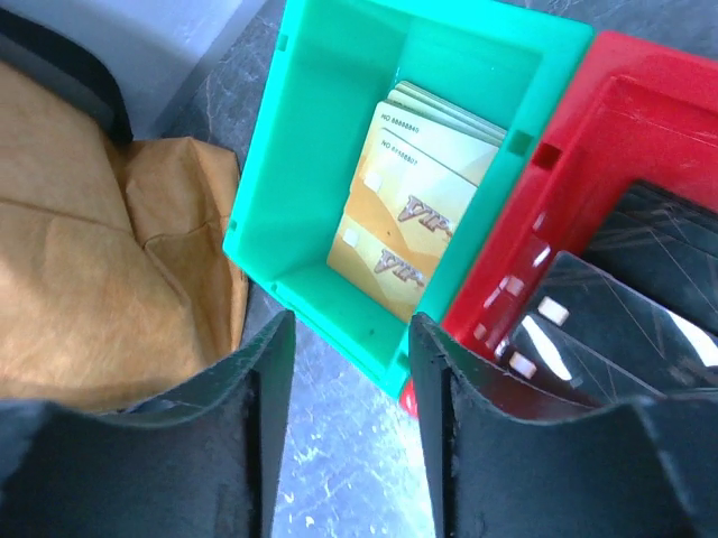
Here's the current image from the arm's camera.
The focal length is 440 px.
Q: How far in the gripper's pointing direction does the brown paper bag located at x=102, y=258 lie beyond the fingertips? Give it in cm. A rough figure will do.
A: Around 7 centimeters to go.
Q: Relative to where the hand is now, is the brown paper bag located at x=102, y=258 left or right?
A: For the brown paper bag located at x=102, y=258, it's left.
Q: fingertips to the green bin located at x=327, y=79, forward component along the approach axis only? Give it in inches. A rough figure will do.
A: Roughly 5 inches.
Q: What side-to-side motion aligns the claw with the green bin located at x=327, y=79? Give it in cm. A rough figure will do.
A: Best guess: 1 centimeter to the left.
